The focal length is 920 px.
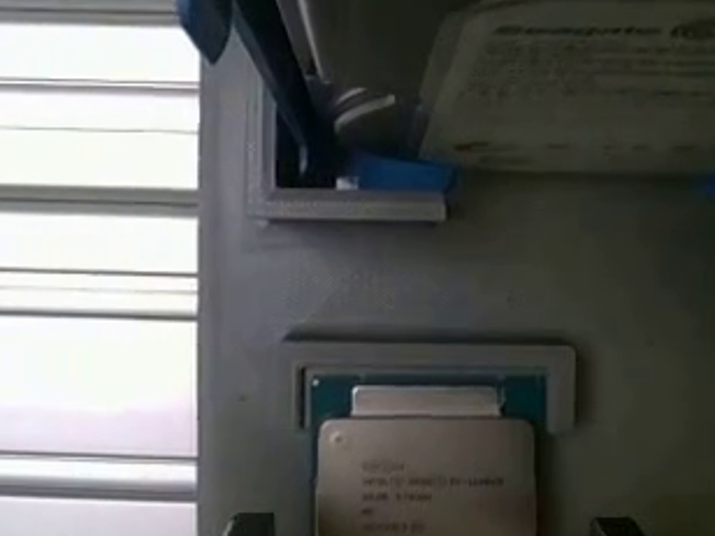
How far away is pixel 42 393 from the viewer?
7.76 inches

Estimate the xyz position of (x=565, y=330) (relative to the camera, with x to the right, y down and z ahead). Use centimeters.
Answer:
(4.2, 1.3, 18.6)

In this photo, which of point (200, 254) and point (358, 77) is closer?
point (358, 77)

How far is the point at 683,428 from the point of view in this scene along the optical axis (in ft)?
0.614

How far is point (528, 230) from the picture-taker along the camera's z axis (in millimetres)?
186

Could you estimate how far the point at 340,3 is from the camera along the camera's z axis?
2.67 inches

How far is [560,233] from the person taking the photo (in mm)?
186

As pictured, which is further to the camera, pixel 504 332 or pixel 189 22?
pixel 504 332

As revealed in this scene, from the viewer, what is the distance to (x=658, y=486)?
18.8 centimetres

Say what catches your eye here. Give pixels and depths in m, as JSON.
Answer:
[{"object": "chip", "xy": [428, 513], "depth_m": 0.175}]

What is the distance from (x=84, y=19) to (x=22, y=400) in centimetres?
8.3

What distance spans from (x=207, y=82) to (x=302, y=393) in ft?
0.217

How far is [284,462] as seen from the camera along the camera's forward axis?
0.616ft

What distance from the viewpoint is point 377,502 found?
0.175m

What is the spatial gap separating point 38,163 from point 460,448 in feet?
0.350

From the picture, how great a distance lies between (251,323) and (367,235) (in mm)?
30

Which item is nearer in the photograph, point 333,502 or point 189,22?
point 189,22

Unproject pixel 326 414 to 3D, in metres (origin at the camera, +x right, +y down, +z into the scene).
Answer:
(-0.006, 0.029, 0.179)
